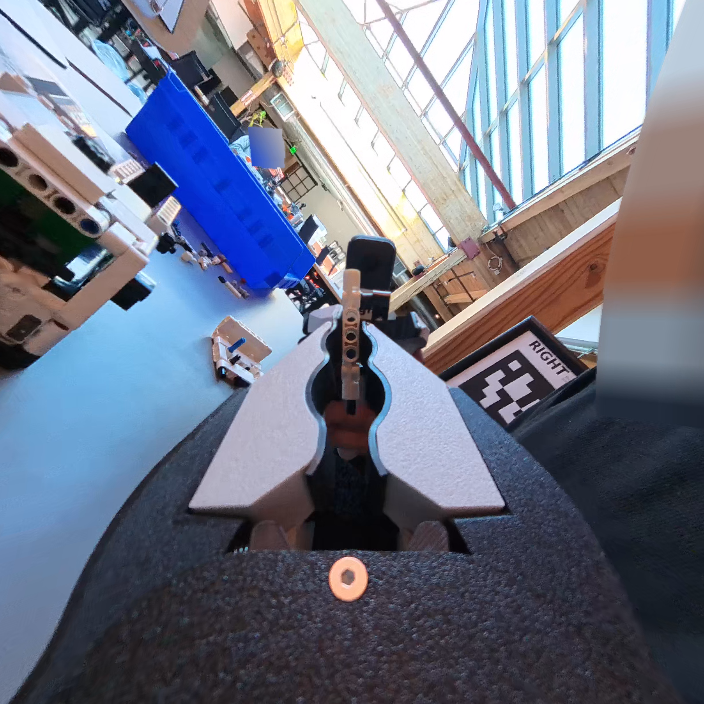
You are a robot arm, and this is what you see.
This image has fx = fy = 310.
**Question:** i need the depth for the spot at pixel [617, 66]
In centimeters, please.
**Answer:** 356.0

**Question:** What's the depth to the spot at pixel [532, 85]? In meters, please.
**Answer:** 4.860

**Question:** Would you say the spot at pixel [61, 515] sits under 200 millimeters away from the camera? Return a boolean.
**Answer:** True

